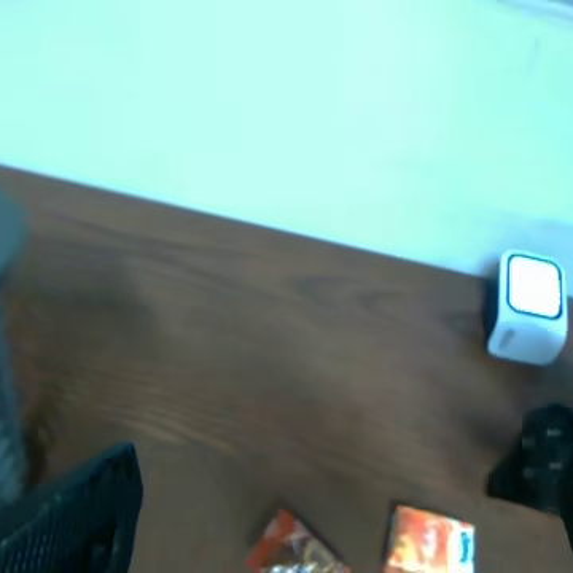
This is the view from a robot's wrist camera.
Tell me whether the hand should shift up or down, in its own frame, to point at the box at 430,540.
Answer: Down
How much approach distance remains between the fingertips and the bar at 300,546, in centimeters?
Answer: 20.8 centimeters
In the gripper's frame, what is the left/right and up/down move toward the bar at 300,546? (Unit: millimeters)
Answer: Left 38 millimeters, down 297 millimeters
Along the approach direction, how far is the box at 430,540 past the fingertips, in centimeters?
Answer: 22.9 centimeters
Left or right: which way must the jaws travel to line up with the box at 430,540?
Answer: Right
